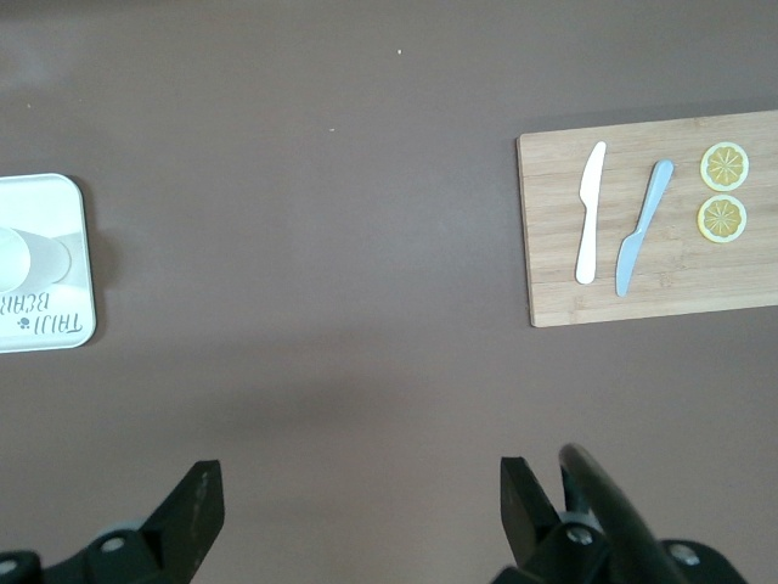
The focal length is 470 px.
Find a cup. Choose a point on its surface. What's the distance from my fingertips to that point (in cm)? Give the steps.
Where the fingertips would meet: pixel (360, 465), depth ≈ 16.4 cm
Cup: pixel (33, 260), depth ≈ 52.4 cm
Forward = object depth - fingertip depth = 52.4 - 16.4 = 36.0 cm
Right of the fingertips ≈ -39.2 cm
Down from the fingertips ≈ -9.7 cm
Distance = √(forward² + right² + down²) = √(36.0² + (-39.2)² + (-9.7)²) = 54.1 cm
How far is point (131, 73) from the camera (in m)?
0.585
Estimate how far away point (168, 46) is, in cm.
58.3
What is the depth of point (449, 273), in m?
0.593
